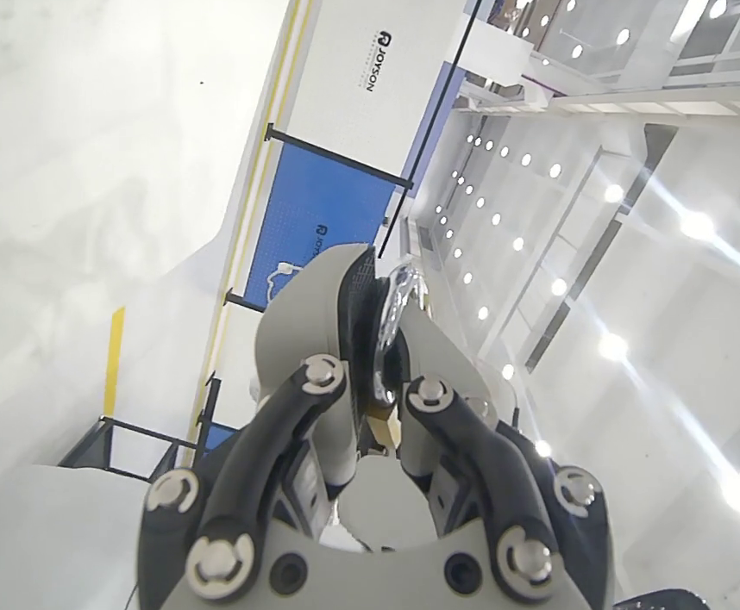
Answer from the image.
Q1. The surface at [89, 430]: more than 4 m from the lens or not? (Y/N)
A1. N

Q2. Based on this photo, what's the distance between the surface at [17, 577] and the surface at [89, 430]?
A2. Going straight from the surface at [17, 577] to the surface at [89, 430] covers 2.05 m.

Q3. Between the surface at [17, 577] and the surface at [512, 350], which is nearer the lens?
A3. Between the surface at [17, 577] and the surface at [512, 350], the nearer to the camera turns out to be the surface at [17, 577].

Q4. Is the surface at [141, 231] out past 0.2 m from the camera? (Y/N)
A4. Y

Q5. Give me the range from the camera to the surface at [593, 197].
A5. The distance from the camera to the surface at [593, 197] is 8.35 m.

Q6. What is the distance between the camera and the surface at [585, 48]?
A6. Relative to the camera, the surface at [585, 48] sits at a depth of 8.60 m.

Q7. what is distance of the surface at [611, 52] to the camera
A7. Seen from the camera, the surface at [611, 52] lies at a depth of 7.79 m.

